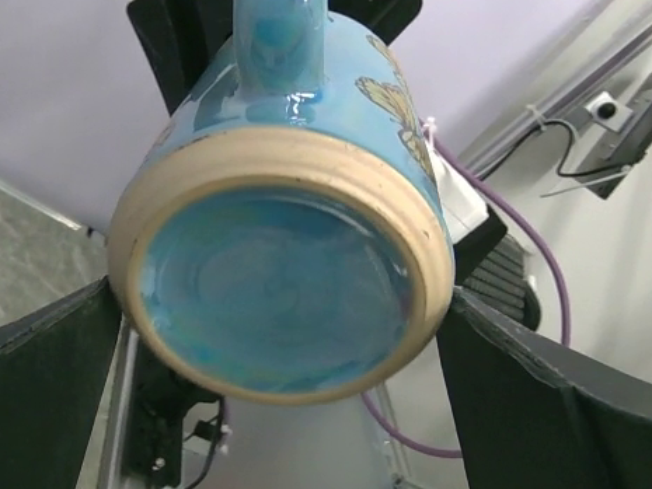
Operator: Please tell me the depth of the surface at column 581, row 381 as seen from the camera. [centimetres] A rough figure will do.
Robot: 9
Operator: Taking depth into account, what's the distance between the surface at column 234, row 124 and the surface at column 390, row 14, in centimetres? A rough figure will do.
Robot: 25
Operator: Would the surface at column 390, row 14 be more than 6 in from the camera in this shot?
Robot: Yep.
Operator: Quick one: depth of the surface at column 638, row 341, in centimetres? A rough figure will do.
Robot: 134
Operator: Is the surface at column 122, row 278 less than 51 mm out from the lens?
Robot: Nope.
